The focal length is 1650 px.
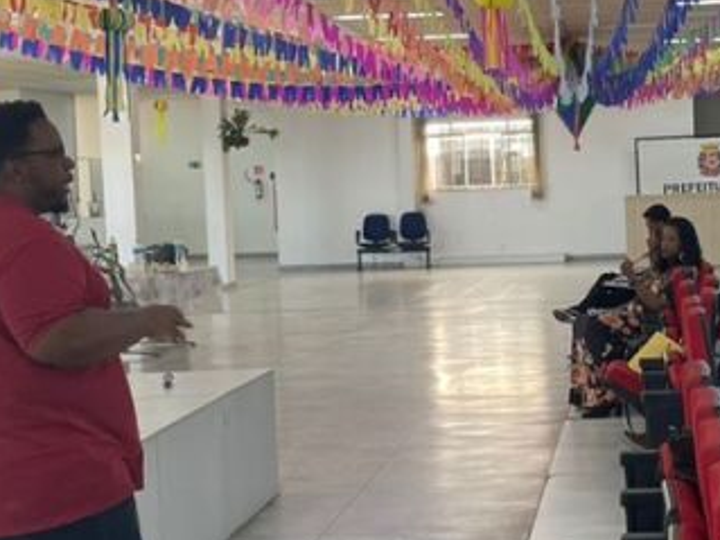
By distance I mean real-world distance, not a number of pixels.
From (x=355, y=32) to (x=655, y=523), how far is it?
14977 millimetres

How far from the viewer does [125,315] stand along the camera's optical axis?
11.1 feet

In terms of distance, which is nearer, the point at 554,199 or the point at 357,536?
the point at 357,536

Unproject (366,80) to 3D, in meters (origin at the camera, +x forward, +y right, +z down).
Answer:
(22.74, 0.10, -2.60)

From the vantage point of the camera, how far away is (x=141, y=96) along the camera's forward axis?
2640 cm

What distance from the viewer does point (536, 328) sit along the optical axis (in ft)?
51.3

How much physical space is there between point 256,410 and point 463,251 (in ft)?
70.6

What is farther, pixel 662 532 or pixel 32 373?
pixel 662 532

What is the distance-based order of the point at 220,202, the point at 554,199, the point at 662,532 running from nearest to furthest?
the point at 662,532, the point at 220,202, the point at 554,199

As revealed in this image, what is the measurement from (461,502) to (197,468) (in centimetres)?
151

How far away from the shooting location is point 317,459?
27.8 ft

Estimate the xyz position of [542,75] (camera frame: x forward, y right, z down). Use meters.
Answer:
(23.04, 2.55, -2.71)

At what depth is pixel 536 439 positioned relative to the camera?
8.83 meters

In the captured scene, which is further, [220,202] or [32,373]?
[220,202]

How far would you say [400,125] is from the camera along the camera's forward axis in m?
28.6

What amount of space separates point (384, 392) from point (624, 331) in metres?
2.26

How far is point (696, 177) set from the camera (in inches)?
1082

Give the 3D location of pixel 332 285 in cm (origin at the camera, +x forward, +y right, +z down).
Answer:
(2355, -38, 23)

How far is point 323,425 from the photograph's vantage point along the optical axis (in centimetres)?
969

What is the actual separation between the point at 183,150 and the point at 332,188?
4754 mm

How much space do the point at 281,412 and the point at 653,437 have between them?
4781mm

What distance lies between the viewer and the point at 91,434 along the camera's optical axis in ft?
11.4

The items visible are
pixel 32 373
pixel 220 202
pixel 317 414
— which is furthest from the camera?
pixel 220 202
